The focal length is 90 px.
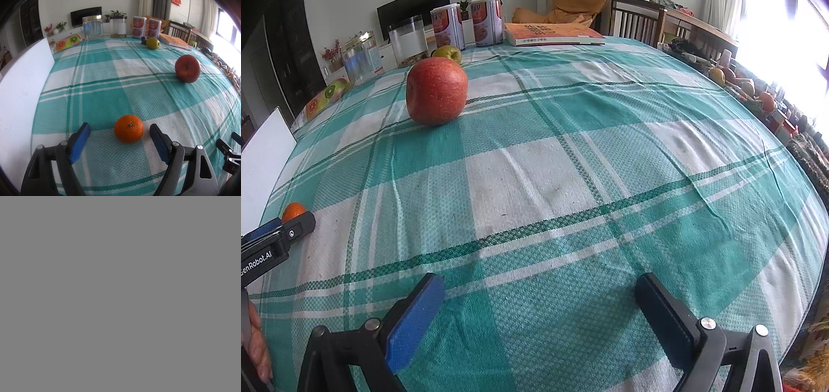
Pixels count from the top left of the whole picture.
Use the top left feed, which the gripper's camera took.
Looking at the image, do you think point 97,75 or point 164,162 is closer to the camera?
point 164,162

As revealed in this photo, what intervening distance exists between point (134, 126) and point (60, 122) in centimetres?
10.9

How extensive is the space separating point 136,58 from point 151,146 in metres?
0.222

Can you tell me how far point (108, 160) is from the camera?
9.3 cm

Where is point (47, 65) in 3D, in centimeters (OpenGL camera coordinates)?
(-20.2, 9.8, -19.2)

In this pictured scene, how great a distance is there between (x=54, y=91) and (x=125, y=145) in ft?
0.560

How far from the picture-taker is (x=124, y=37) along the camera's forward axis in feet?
1.231

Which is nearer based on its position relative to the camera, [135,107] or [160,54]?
[135,107]

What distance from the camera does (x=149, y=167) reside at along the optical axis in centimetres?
8.6

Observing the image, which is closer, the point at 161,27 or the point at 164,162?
the point at 164,162

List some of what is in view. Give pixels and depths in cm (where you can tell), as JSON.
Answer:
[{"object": "green apple", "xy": [153, 43], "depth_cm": 27.1}, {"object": "table", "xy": [105, 75], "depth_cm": 18.6}, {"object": "white board", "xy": [22, 90]}, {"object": "orange", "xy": [128, 128], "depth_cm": 9.5}, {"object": "red apple", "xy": [188, 68], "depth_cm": 15.0}]

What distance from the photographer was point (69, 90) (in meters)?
0.160

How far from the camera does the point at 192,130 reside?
11.1 centimetres

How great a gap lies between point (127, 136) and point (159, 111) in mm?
72

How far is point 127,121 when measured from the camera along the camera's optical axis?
99 millimetres

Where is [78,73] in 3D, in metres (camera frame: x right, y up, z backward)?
(-0.095, 0.059, -0.193)

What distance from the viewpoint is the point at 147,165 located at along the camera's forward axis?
8.8 cm

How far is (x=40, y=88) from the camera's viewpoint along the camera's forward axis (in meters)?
0.156
